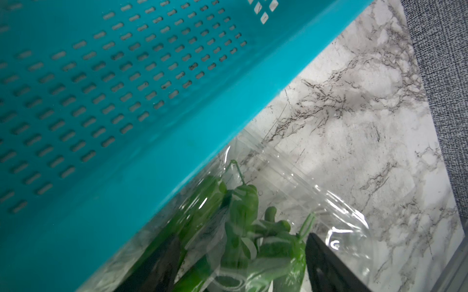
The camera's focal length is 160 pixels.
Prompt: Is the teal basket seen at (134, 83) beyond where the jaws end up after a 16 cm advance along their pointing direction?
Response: No

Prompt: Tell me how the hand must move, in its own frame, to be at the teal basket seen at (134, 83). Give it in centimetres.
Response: 7.9 left, 7.3 up and 6.9 forward

